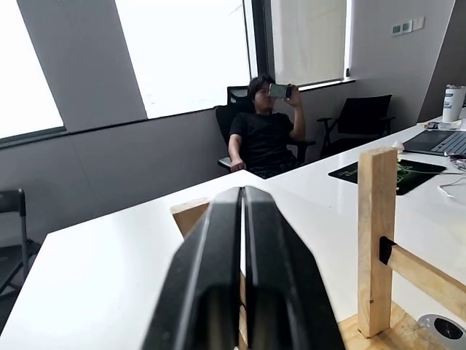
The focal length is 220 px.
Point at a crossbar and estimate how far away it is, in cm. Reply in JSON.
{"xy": [426, 273], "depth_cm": 14.6}
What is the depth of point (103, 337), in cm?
31.2
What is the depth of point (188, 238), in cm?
6.8
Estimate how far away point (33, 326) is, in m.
0.351
